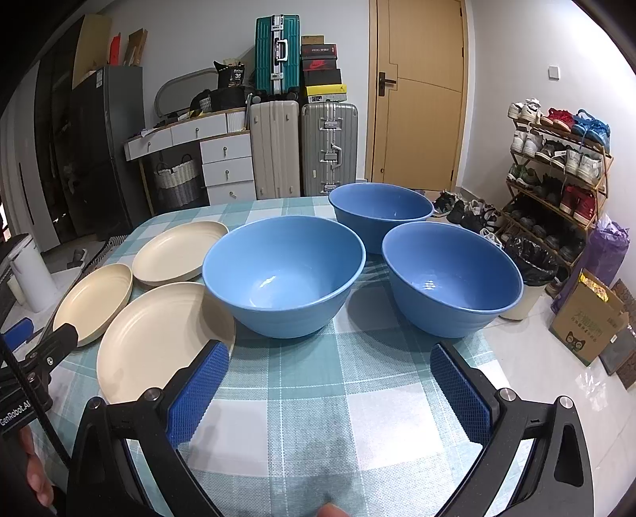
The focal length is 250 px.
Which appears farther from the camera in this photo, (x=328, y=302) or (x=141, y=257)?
(x=141, y=257)

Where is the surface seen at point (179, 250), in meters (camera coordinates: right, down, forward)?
(-0.299, -0.049, 0.421)

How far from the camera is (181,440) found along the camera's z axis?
2.21 inches

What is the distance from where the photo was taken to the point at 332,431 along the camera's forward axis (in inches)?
7.38

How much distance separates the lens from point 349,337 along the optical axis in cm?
27.4

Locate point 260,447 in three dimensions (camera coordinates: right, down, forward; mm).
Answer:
(-60, 152, 171)

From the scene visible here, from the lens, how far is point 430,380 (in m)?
0.224

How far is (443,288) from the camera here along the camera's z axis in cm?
32.9

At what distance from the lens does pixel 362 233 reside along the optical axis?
1.189 ft

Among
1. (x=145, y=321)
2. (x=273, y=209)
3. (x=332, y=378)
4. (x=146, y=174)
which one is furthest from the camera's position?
(x=146, y=174)

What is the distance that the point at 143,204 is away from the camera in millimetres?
1558

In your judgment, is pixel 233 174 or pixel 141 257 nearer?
pixel 141 257

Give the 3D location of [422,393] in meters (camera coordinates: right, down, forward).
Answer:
(0.095, 0.120, 0.214)

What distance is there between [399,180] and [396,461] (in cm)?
226.5

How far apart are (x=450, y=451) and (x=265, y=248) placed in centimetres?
32.3

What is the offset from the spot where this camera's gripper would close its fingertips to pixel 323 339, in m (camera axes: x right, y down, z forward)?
(-0.007, 0.037, 0.143)

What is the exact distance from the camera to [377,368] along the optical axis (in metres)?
0.241

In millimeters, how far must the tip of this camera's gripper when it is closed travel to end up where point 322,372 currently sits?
126

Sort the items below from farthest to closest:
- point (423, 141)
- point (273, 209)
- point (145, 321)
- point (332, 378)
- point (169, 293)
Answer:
point (423, 141) > point (273, 209) > point (169, 293) > point (145, 321) > point (332, 378)

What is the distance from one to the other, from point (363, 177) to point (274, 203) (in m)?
1.668

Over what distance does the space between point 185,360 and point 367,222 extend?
0.965 ft

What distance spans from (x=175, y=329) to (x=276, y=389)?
15.7cm

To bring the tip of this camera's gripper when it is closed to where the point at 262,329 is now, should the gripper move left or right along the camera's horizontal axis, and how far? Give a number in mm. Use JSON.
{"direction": "left", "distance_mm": 65}

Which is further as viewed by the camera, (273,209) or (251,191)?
(251,191)

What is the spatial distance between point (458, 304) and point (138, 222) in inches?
86.89

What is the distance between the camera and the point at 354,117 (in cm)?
128.4

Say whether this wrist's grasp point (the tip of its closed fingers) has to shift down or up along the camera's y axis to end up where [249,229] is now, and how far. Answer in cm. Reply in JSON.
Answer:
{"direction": "up", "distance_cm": 9.7}
